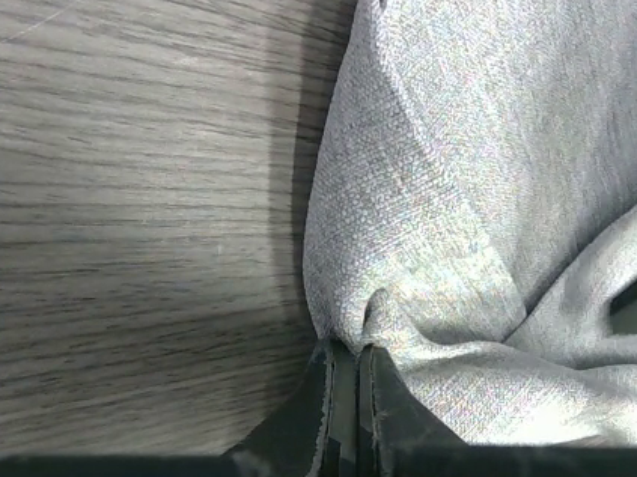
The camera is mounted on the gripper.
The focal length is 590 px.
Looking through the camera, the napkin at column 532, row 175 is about 18cm away.
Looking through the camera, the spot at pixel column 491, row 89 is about 16cm away.
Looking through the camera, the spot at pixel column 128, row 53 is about 11cm away.
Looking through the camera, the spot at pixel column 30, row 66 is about 10cm away.
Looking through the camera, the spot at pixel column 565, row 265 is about 20cm away.
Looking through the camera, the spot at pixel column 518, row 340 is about 19cm away.
